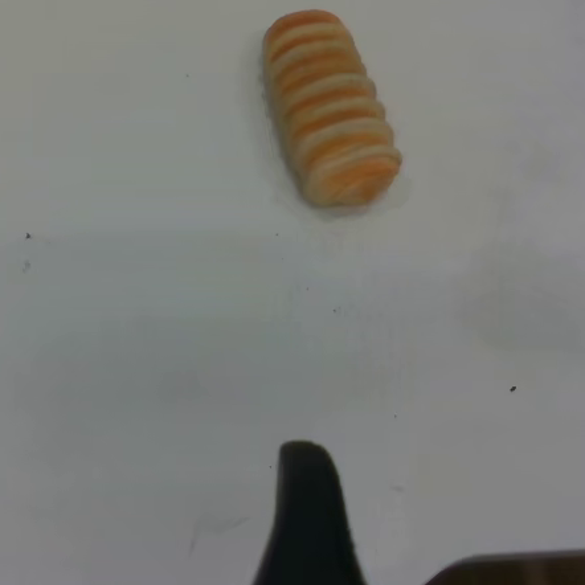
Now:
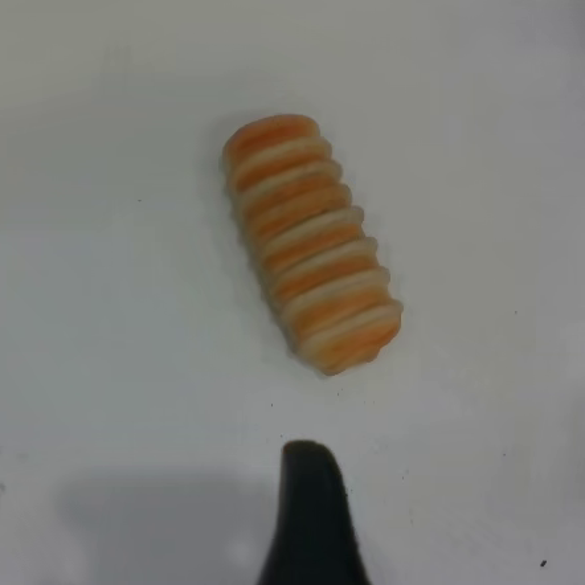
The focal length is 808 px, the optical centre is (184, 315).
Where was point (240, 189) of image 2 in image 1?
[272, 61]
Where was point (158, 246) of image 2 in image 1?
[195, 109]
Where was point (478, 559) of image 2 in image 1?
[450, 378]
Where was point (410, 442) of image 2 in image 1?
[397, 279]
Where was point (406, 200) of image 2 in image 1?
[415, 103]
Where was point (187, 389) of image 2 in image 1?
[203, 214]
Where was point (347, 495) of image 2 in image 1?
[334, 312]
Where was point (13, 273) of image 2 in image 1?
[69, 111]
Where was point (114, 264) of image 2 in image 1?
[156, 116]
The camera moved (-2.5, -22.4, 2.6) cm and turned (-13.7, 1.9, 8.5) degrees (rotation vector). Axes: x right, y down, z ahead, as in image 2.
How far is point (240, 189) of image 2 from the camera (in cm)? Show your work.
Same point in image 1: (272, 61)
Lens distortion: small
With the camera's turn undone = (272, 61) rotated by (13.7, -1.9, -8.5) degrees = (195, -182)
Shift in y = -182 − 189 = -371 px
Pixels from centre = -182 − 315 = -497 px
Depth = (focal length × move down − pixels from centre × move ahead) ÷ shift = (808 × (-22.4) − (-497) × 2.6) ÷ (-371) = (-18099.2 − (-1292.2)) ÷ (-371) = -16807 ÷ (-371) = 45.3 cm
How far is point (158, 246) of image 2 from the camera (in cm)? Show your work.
Same point in image 1: (195, 109)
Lens distortion: small
With the camera's turn undone = (195, 109) rotated by (13.7, -1.9, -8.5) degrees = (119, -111)
Shift in y = -111 − 246 = -357 px
Pixels from centre = -111 − 315 = -426 px
Depth = (focal length × move down − pixels from centre × move ahead) ÷ shift = (808 × (-22.4) − (-426) × 2.6) ÷ (-357) = (-18099.2 − (-1107.6)) ÷ (-357) = -16991.6 ÷ (-357) = 47.6 cm
